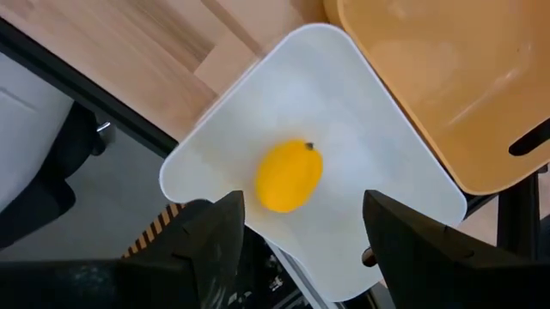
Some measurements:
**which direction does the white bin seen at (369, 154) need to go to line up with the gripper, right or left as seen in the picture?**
left

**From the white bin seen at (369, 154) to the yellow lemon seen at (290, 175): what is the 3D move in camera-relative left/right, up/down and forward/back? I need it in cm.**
7.8 cm left, 1.7 cm down, 4.2 cm back

